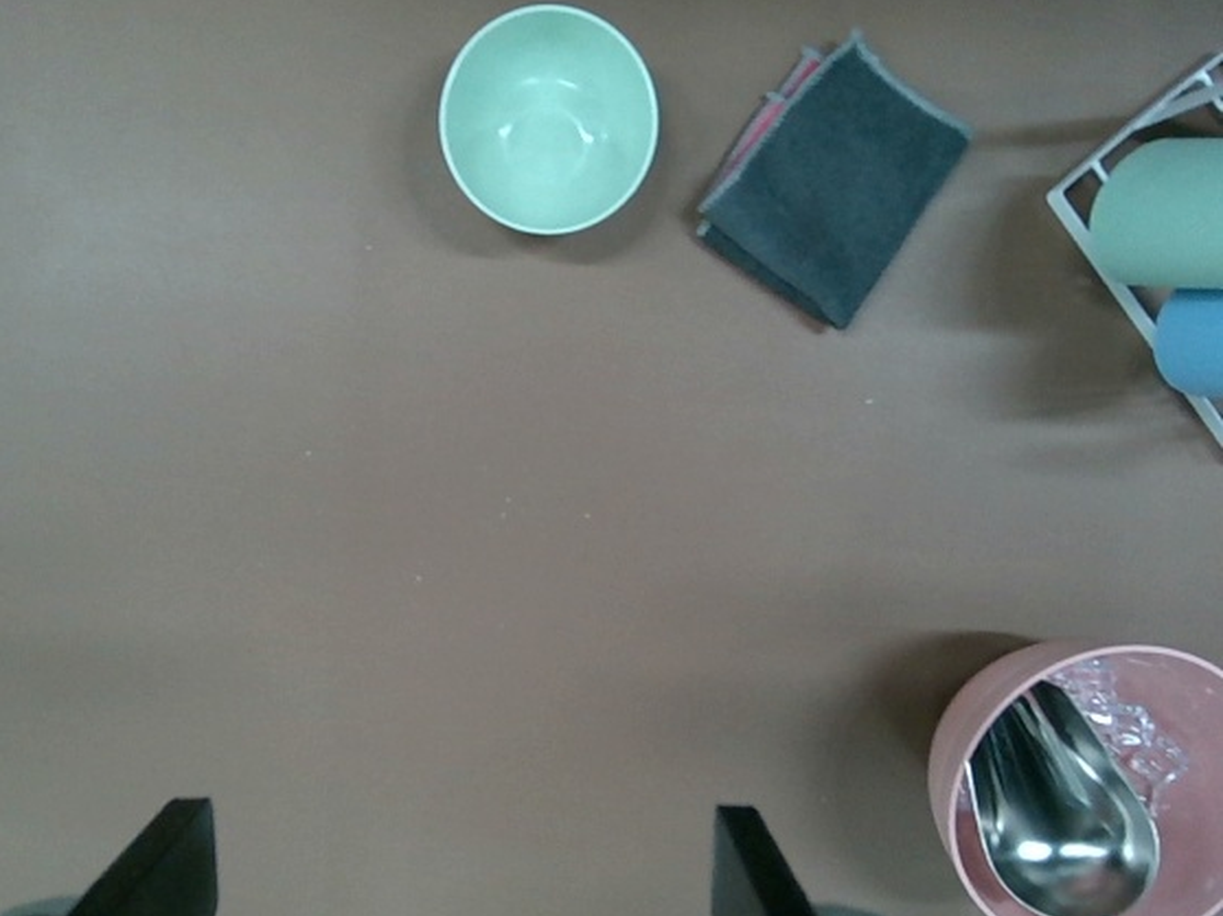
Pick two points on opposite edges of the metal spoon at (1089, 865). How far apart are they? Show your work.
Real size ≈ 8.7 cm
Opposite edges: (1031, 907), (1151, 822)
Apparent size = √((1151 - 1031)² + (907 - 822)²) = 147 px
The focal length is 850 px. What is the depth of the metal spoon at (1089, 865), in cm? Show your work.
Depth = focal length × real size / apparent size = 850 × 8.7 / 147 = 50.3 cm
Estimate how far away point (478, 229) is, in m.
0.52
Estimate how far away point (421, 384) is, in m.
0.54
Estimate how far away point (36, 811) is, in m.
0.58
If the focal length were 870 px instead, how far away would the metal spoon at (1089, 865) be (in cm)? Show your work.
Depth = focal length × real size / apparent size = 870 × 8.7 / 147 = 51.5 cm
